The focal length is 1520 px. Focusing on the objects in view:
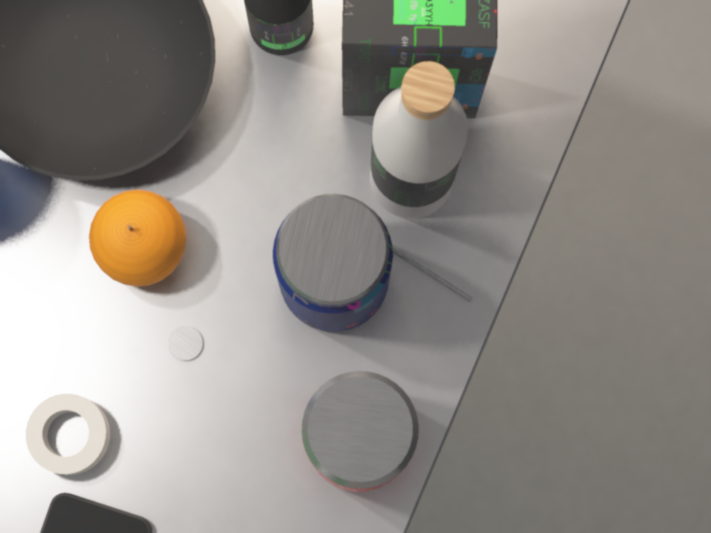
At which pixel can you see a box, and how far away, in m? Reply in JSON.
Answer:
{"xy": [412, 41], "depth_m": 0.937}

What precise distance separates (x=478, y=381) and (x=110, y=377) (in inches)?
33.58

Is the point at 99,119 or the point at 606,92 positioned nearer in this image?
the point at 99,119

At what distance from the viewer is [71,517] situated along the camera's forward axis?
104.3 centimetres

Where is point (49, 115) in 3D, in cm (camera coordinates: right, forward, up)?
(-22.1, 109.5, 10.9)

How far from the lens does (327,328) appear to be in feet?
3.447

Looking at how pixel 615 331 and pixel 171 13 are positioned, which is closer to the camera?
pixel 171 13

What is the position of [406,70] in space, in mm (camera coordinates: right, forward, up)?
(33, 988, 128)

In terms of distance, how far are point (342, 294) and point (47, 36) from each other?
32.0cm

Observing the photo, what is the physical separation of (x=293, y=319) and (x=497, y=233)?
0.519ft

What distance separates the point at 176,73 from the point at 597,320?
0.907m

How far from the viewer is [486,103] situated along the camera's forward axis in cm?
110.3

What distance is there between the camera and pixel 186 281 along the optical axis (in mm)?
1080

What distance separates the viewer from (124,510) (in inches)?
41.44

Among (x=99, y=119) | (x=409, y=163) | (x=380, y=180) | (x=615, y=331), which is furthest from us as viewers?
(x=615, y=331)

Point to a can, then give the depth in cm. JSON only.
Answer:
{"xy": [360, 431], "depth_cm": 95.3}

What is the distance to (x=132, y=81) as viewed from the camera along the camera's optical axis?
1.100m

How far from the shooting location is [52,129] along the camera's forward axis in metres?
1.090

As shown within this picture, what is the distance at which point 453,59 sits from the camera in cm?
96.2
